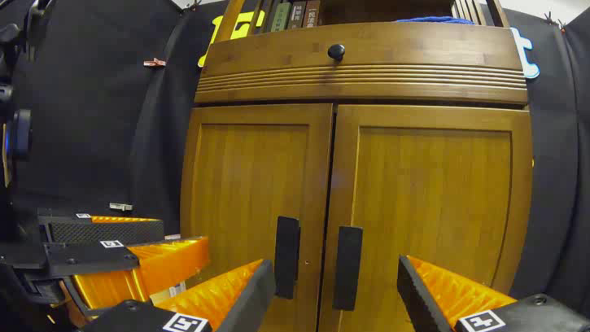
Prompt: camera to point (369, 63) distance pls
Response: About 33.8 cm

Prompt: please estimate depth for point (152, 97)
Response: About 94.4 cm

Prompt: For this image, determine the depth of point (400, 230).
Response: About 30.4 cm

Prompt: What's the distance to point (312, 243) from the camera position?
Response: About 35.1 cm

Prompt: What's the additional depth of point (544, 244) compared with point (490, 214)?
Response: About 38.7 cm

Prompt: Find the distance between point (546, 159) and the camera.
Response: About 65.8 cm

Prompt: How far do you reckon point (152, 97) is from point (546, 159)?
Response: About 161.9 cm

